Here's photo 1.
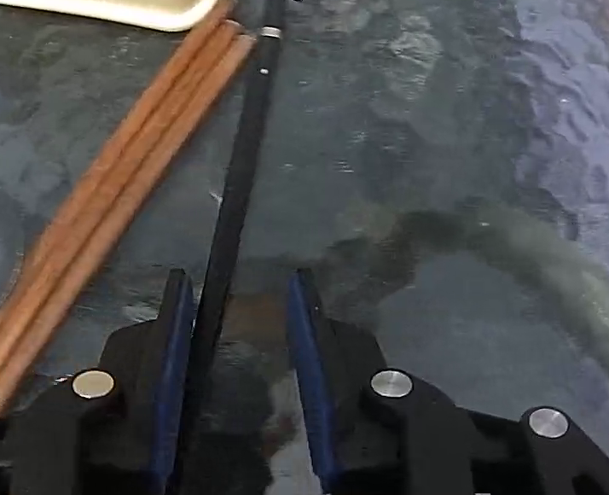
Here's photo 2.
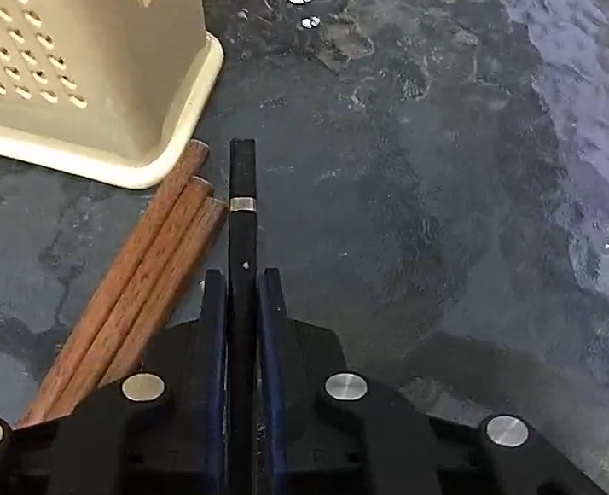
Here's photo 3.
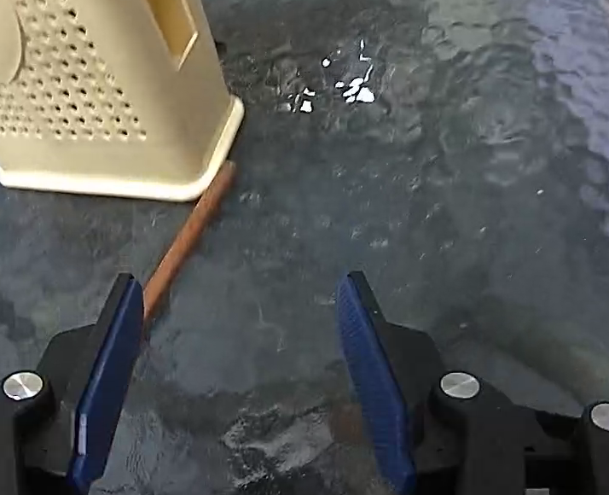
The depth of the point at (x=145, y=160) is 207 mm.
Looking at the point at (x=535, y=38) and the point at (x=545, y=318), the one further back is the point at (x=535, y=38).
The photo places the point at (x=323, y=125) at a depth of 231 mm.
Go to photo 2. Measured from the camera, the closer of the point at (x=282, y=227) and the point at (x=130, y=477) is the point at (x=130, y=477).
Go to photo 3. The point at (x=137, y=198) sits 227 mm from the camera.
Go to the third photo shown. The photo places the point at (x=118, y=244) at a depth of 215 mm.
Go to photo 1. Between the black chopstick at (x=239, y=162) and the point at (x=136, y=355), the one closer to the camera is the point at (x=136, y=355).
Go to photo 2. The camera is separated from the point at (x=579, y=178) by 153 mm.
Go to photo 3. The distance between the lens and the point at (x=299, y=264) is 195 mm.
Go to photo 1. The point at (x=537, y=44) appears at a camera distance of 180 mm.
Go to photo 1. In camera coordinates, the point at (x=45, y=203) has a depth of 144 mm.
